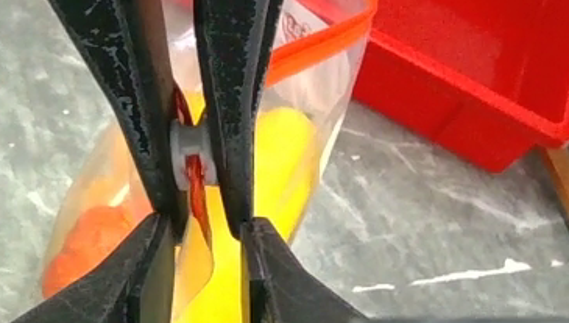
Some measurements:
At what distance from the camera does point (390,147) appear in cm? Answer in a sentence. It's about 52.1 centimeters away.
What's the distance to point (346,195) from the camera position in cm? Answer in a sentence. The depth is 48.4 centimeters.
From the viewpoint of this shot, is point (448,144) under 20 centimeters away? nope
Between point (21,269) and point (378,258), which is further from where the shot was taken? Answer in a sentence. Point (378,258), it's more distant.
camera to point (362,248) distance pls
Answer in cm. Answer in a sentence. Point (362,248) sits about 46.4 centimeters away.
Looking at this photo, what's the depth of point (359,173) in cm? Tell me briefly. Estimated at 49.8 centimeters.
What's the spatial distance between point (448,144) and point (346,195) in cm? Answer in a sentence. That's roughly 10.0 centimeters.
